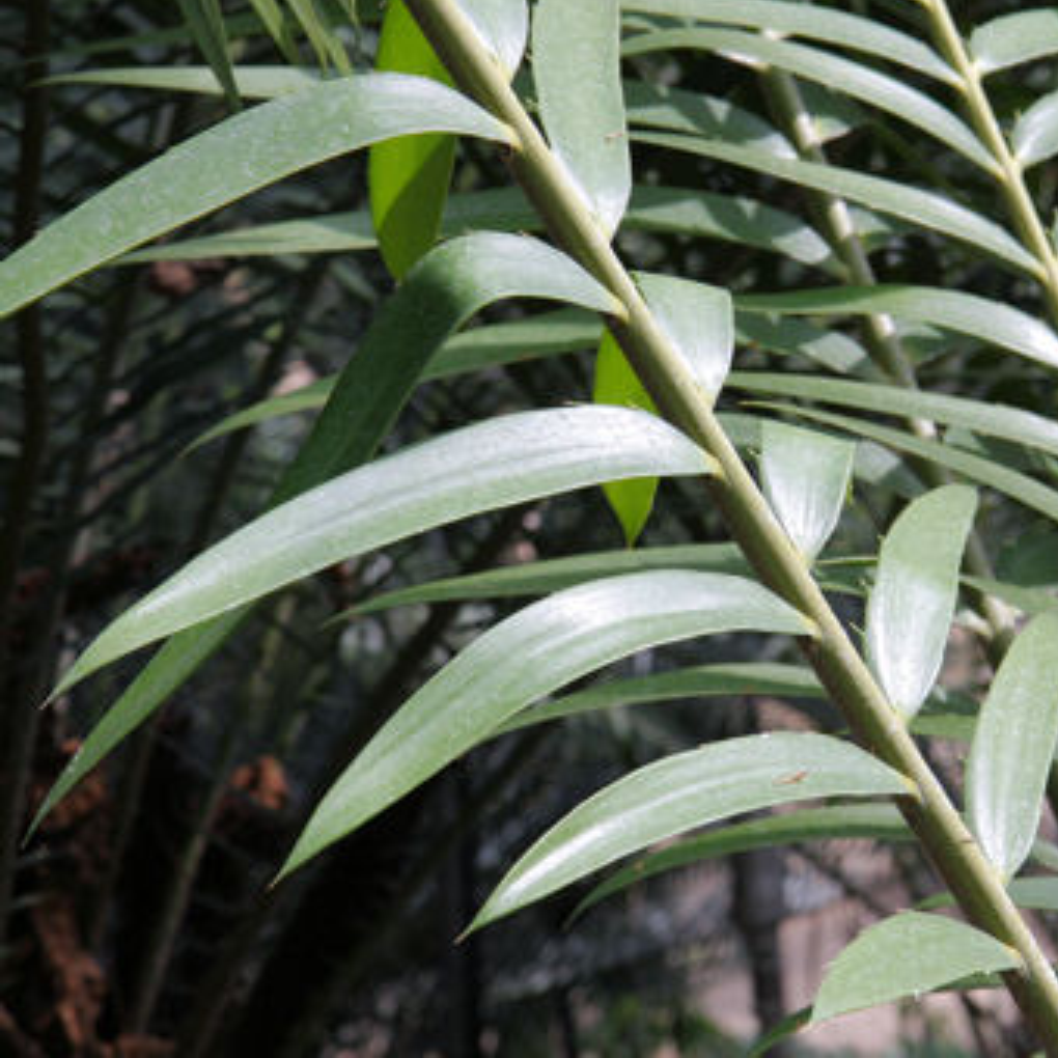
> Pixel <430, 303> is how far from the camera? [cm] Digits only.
70.0
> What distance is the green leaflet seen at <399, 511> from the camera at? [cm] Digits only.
67.1
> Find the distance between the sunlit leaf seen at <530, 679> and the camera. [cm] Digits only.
68.4
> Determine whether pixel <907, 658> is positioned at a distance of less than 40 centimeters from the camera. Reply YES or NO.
NO.
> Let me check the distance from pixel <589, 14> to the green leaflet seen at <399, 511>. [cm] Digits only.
25.6
